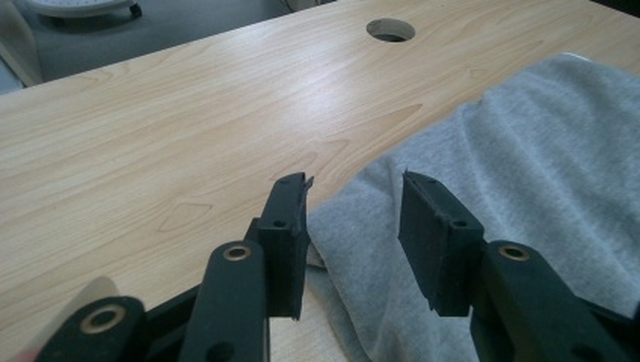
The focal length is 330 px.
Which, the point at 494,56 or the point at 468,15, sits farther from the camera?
the point at 468,15

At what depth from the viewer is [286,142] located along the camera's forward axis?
22.5 centimetres

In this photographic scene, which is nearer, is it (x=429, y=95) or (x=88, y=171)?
(x=88, y=171)

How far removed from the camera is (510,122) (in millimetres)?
175

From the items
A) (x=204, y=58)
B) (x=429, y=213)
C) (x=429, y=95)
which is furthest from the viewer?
(x=204, y=58)

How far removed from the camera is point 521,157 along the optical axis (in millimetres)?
161

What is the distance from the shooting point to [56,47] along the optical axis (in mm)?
1400

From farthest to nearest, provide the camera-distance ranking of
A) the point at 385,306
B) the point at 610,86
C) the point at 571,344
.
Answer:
the point at 610,86 → the point at 385,306 → the point at 571,344

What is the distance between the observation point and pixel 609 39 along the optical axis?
12.80 inches

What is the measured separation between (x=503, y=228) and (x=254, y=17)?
1.724 metres

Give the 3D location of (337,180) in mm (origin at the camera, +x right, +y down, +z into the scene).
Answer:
(10, 0, 205)

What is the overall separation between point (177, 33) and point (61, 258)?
158.3cm

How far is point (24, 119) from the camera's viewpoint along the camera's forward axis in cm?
23.5

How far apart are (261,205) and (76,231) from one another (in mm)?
102

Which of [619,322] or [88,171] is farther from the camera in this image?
[88,171]

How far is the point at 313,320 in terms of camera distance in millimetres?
152

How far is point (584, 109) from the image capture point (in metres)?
0.166

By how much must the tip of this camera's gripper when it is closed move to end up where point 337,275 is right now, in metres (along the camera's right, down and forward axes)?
(-0.003, 0.032, 0.025)

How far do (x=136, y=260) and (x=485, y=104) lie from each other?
207 mm

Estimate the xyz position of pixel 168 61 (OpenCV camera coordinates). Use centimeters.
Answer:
(-13.4, -10.5, 28.7)

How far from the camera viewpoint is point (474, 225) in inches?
2.84

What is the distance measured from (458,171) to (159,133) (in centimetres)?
19.5

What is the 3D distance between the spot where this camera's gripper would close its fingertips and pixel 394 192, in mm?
45

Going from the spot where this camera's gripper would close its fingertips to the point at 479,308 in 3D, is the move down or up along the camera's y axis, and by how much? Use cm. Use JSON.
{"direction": "down", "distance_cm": 2.0}

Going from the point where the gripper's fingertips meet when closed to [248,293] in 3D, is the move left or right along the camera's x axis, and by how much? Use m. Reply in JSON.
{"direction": "left", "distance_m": 0.022}

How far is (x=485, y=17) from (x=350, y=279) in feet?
1.146

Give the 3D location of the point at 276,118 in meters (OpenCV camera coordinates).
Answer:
(-0.032, -0.046, 0.241)
